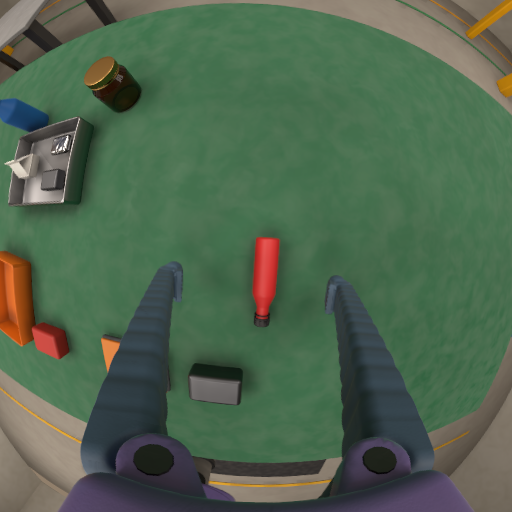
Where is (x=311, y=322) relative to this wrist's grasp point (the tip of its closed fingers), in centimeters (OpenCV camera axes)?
(9.2, 6.9, 5.6)

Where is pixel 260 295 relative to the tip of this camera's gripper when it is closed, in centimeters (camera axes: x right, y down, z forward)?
(0.8, 1.5, 1.5)

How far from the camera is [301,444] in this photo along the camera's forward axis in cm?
39.2

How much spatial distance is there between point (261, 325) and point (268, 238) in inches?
5.02

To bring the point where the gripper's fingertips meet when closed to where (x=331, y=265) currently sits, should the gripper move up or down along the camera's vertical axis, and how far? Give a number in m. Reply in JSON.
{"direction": "up", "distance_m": 0.025}

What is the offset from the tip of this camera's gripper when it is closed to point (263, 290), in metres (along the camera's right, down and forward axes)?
(0.012, 0.008, 0.014)

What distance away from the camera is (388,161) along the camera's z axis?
1.074ft

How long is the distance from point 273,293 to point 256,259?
0.178ft

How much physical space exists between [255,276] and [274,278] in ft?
0.09

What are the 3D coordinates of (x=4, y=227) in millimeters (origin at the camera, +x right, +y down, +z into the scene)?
(-652, -74, 326)

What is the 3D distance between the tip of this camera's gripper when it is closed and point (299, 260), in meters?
0.09

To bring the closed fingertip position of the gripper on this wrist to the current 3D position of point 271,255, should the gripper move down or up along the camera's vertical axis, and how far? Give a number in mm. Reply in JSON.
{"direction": "up", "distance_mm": 41}

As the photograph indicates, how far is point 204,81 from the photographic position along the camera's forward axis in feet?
1.01

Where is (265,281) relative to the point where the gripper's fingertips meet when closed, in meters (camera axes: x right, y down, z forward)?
(0.015, -0.005, 0.012)

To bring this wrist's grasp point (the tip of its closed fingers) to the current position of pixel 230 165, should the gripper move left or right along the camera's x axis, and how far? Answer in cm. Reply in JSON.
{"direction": "left", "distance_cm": 3.7}

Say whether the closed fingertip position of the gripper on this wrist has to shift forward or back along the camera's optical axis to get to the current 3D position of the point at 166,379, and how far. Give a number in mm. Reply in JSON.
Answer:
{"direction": "back", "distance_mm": 203}

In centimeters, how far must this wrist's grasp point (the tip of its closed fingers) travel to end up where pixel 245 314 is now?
7.6

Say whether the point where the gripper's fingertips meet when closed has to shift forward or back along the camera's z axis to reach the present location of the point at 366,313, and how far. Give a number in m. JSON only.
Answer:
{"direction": "back", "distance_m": 0.136}

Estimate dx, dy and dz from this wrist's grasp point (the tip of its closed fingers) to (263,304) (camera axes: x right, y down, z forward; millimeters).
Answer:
(12, 29, 21)

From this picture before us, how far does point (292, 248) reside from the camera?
13.47 inches
